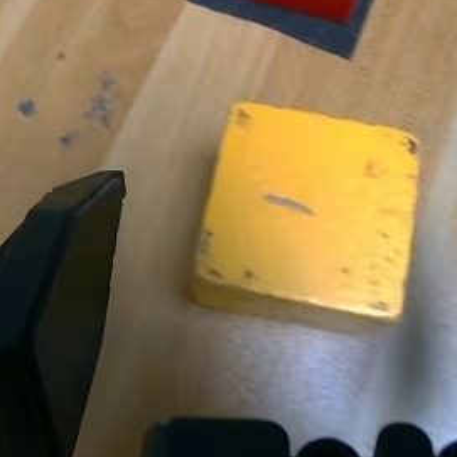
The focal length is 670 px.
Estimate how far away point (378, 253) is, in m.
0.12
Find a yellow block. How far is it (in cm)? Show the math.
Location: (307, 228)
Edge pixels: (210, 201), (411, 235)
Size in the image = √((411 − 210)² + (235 − 201)²) = 204 px
Real size ≈ 3.9 cm
Depth = focal length × real size / size in the image = 670 × 3.9 / 204 = 12.8 cm
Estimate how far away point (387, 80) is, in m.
0.18
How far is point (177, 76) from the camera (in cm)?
17.7
